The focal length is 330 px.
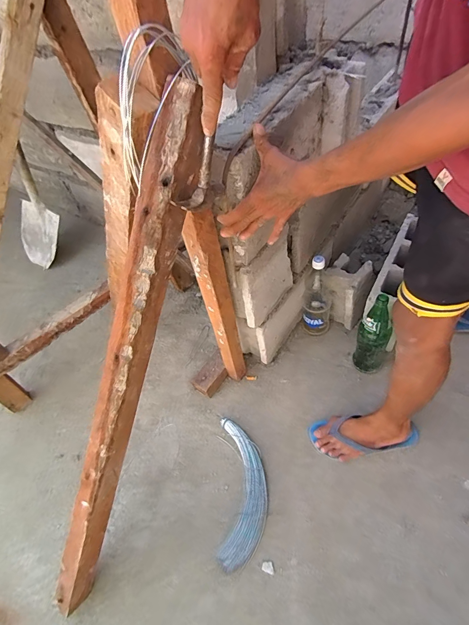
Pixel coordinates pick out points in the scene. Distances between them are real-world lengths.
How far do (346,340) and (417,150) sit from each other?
80.8 cm

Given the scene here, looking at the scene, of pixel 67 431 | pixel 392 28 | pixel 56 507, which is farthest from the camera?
pixel 392 28

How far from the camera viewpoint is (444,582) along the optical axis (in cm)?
68.0

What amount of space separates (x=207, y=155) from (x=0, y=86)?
0.50 meters

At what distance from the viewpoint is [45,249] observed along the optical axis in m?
1.43

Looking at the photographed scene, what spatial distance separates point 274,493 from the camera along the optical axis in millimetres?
814

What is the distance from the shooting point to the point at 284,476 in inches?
32.70

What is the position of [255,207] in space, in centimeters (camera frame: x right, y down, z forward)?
(3.2, -16.1, 51.0)

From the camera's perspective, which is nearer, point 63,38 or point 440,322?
point 440,322

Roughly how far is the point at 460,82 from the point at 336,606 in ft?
2.91

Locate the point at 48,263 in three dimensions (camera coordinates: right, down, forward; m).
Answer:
(-0.794, -0.211, 1.424)

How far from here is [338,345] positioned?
40.95 inches

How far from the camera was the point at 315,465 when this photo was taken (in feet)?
2.72

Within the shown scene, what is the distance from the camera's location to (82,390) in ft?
3.49

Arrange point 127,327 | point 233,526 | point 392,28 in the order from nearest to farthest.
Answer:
point 127,327
point 233,526
point 392,28

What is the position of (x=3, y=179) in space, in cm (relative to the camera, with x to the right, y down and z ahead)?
(-47.2, -27.2, 68.4)

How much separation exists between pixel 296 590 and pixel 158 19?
981mm

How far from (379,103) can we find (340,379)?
82.1cm

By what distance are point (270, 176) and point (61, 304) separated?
43.91 inches

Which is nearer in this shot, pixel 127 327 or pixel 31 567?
pixel 127 327

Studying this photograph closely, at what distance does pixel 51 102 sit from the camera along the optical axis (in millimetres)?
1065

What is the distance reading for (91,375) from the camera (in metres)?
1.09
